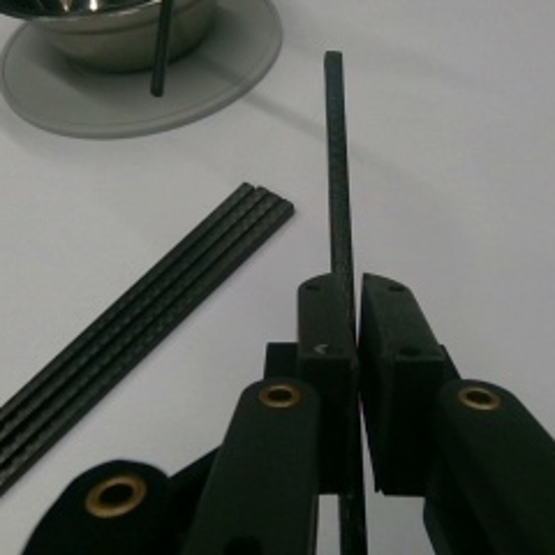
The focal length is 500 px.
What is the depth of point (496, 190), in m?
0.21
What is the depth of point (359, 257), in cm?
19.8
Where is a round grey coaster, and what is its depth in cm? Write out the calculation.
Location: (84, 102)
Edge pixels: (1, 89), (277, 56)
Size in the image = √((277 - 1)² + (89 - 56)²) = 278 px
Actual size ≈ 14.8 cm
Distance = focal length × actual size / size in the image = 500 × 14.8 / 278 = 26.6 cm
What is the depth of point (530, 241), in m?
0.20
